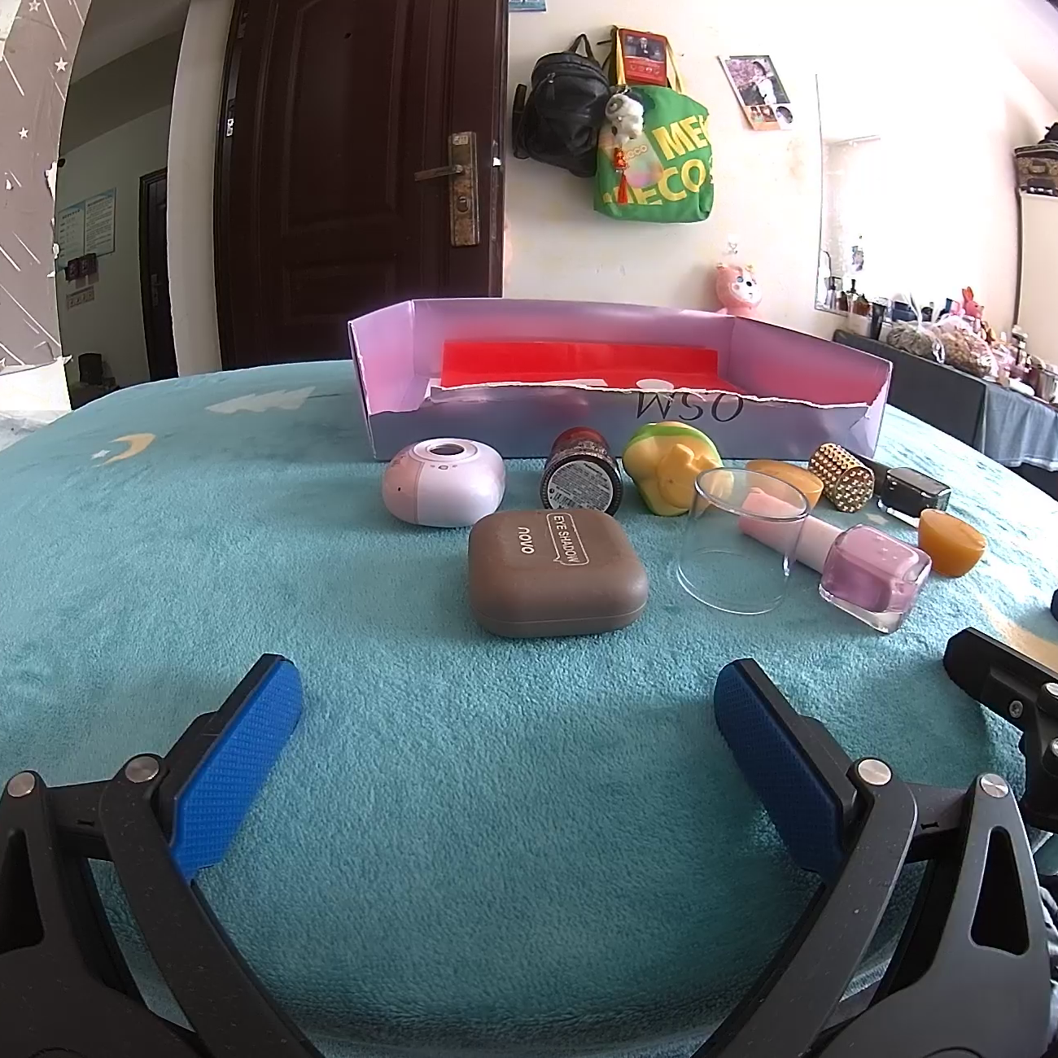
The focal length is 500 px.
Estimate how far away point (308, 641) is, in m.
0.124
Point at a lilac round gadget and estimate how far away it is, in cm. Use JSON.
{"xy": [443, 481], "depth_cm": 17.1}
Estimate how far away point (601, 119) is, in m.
0.882
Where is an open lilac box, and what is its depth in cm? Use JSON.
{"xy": [795, 424], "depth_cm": 23.5}
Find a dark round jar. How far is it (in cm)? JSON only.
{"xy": [581, 481], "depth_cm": 17.8}
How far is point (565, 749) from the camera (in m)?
0.096
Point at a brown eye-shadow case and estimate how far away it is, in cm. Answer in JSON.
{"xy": [555, 574], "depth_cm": 12.4}
